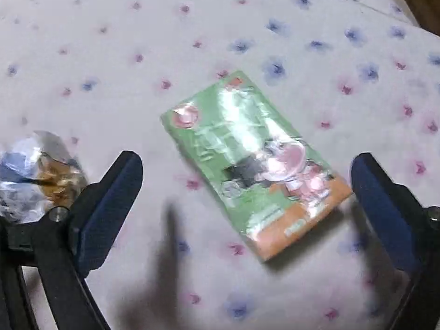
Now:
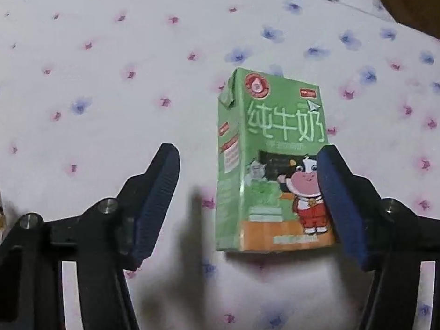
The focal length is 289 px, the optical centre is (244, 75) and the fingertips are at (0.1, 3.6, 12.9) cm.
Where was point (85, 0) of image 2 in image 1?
out of view
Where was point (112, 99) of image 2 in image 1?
[118, 80]
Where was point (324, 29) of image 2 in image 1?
[330, 25]
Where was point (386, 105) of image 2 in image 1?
[385, 104]
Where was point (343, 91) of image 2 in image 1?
[342, 86]
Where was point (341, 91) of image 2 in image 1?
[339, 85]
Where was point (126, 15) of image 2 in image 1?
[141, 3]
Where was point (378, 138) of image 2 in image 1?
[372, 136]
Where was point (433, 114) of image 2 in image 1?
[435, 117]
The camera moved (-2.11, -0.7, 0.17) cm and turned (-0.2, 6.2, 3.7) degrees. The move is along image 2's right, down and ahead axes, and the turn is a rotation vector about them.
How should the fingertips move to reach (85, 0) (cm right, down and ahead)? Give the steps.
Same point in image 1: out of view, so can't triangulate
Depth: about 25.6 cm
Right of the camera: about -16.3 cm
Down from the camera: about -7.7 cm
From the fingertips = (right, down, depth) - fingertips = (-16.3, -7.7, 25.6) - (0.1, 3.6, 12.9) = (-16.4, -11.3, 12.7) cm
Between the fingers? no
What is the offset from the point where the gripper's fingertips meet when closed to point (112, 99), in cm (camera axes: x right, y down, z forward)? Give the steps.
Same point in image 1: (118, 80)
Lens distortion: large, but it has little effect on this depth
Without the rotation = (118, 80) rotated by (0.2, -6.2, -3.7) degrees = (79, 89)
Parallax in x = 79 - 112 = -33 px
Pixels from centre = 79 - 244 = -165 px
Depth = (focal length * move right - pixels from centre * move ahead) / parallax = (289 * (-2.11) - (-165) * 0.17) / (-33) = (-609.79 - (-28.05)) / (-33) = -581.74 / (-33) = 17.6 cm
Right of the camera: about -8.7 cm
Down from the camera: about 1.6 cm
From the fingertips = (right, down, depth) - fingertips = (-8.7, 1.6, 17.6) - (0.1, 3.6, 12.9) = (-8.8, -2.0, 4.7) cm
Between the fingers? no
